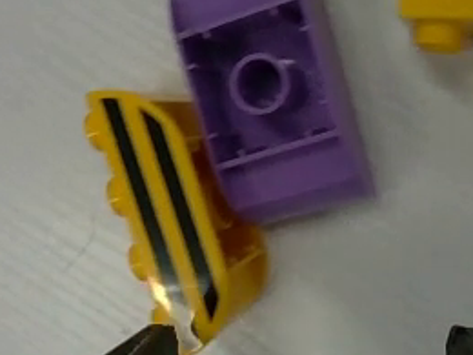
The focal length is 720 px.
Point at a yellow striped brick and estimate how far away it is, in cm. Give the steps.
Location: (175, 217)
Endpoints: (127, 92), (227, 322)
Size in the image = sqrt((227 - 127)**2 + (322 - 92)**2) = 251 px
Physical size ~ 5.5 cm
Depth = focal length * physical size / size in the image = 720 * 5.5 / 251 = 15.8 cm
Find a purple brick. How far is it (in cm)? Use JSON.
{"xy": [269, 108], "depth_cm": 15.7}
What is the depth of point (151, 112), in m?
0.154
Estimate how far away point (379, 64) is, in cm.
17.2
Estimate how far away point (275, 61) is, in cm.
15.4
